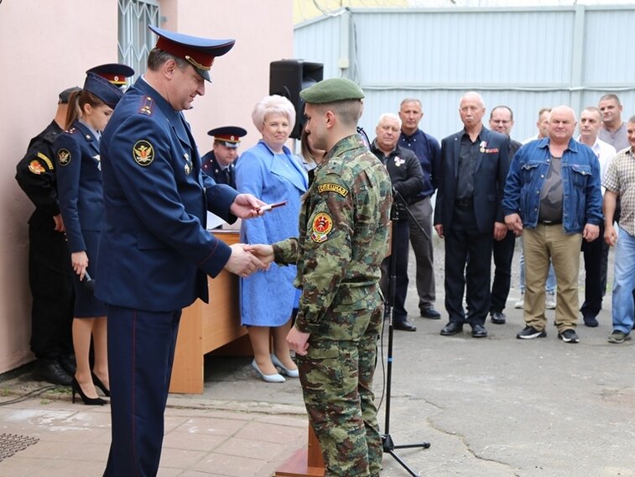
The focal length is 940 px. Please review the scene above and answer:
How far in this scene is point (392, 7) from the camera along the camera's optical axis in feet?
53.2

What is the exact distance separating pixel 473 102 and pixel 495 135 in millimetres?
379

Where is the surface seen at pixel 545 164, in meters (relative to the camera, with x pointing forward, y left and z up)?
(8.17, -1.99, 0.65)

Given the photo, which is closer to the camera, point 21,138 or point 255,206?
point 255,206

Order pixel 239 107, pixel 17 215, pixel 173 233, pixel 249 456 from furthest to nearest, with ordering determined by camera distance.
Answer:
pixel 239 107 → pixel 17 215 → pixel 249 456 → pixel 173 233

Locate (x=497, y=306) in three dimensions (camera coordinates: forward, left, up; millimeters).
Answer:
(9433, -1813, -679)

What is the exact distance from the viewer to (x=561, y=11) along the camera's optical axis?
15680mm

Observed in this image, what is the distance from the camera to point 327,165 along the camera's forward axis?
3793 millimetres

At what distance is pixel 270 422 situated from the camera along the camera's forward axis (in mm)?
5583

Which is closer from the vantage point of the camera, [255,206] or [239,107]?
[255,206]

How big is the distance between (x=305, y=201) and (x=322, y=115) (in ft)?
1.18

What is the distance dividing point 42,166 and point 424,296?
15.8 feet

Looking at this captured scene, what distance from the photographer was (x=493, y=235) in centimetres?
867

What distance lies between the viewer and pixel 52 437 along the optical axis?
5.19 meters

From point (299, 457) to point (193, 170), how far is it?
1.68 m

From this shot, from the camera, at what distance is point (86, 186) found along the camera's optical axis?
5.79m

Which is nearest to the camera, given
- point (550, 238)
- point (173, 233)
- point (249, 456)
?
point (173, 233)

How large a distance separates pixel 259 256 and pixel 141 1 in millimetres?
4818

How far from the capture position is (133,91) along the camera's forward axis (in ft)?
12.6

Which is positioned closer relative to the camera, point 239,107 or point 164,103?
point 164,103

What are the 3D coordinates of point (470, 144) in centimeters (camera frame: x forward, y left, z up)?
(860, -140, 86)

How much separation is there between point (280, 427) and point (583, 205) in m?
3.96

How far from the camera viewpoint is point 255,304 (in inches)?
263
